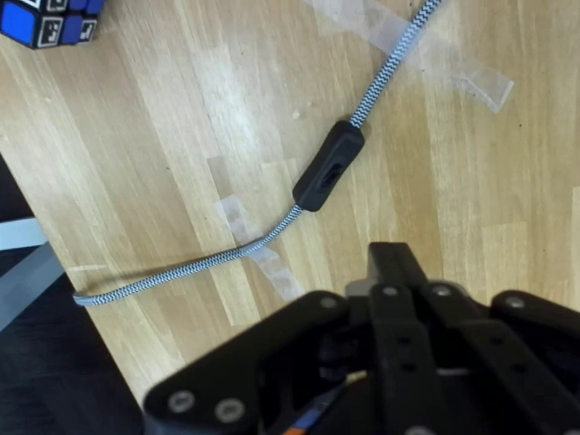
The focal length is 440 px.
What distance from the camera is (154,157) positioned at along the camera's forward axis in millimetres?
291

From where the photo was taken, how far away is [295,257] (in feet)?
1.02

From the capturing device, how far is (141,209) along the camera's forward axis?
0.31 metres

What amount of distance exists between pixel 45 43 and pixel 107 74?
0.181 ft

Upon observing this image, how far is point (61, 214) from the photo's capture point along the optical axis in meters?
0.32

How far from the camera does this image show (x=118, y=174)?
0.988 feet

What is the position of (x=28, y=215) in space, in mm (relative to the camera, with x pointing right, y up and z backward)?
(-688, 4, -1206)

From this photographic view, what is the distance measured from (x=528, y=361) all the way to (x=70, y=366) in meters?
1.60

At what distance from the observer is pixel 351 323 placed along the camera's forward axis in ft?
0.40

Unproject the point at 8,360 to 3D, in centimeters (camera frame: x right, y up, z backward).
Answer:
(-89.7, -45.9, -146.3)

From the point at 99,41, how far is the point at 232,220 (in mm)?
132

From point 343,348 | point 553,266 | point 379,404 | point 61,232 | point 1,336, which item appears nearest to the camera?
point 379,404

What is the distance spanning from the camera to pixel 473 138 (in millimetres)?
256

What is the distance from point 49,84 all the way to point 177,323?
0.623 feet

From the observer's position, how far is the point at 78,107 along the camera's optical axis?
0.932 ft

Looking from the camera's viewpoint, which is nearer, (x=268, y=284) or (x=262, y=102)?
(x=262, y=102)

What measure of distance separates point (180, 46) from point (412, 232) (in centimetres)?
18.2

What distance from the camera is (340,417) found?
84 millimetres

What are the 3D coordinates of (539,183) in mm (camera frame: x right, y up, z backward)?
(152, 20, -262)

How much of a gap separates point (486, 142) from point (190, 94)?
17.8 cm

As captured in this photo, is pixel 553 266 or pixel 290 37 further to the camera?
pixel 553 266

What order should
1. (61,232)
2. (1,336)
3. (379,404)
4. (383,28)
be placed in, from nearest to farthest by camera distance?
(379,404)
(383,28)
(61,232)
(1,336)

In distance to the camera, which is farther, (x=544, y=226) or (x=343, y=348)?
(x=544, y=226)
